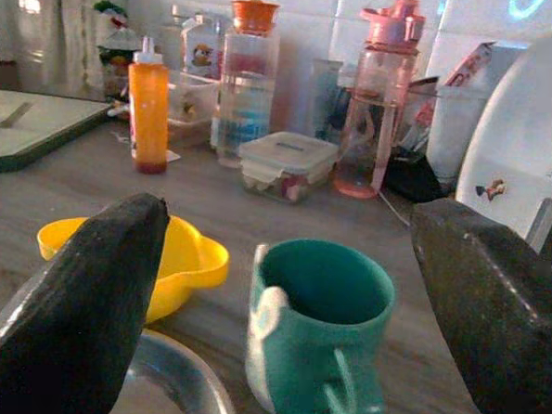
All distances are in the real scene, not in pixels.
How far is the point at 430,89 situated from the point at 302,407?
0.505 metres

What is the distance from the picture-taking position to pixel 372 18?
0.476 meters

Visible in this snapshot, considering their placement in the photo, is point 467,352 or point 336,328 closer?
point 467,352

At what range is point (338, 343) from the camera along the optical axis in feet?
0.586

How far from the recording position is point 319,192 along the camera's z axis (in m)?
0.542

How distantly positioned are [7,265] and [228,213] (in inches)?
8.82

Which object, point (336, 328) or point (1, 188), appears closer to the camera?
point (336, 328)

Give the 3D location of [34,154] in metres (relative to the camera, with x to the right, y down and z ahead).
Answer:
(-0.337, -0.074, 0.513)

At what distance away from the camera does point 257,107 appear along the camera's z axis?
1.888 ft

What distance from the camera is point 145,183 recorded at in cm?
50.1

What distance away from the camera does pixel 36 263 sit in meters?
0.326

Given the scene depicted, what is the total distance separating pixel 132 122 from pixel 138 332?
47.6 cm

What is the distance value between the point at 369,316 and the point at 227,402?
9.3 centimetres

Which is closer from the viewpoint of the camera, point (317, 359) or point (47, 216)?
point (317, 359)

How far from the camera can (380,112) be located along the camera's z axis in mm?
506

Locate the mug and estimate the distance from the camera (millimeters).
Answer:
(319, 330), 178 millimeters

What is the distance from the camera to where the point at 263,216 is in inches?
17.91

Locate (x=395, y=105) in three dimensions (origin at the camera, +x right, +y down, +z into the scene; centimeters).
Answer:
(16.0, -13.7, 50.3)
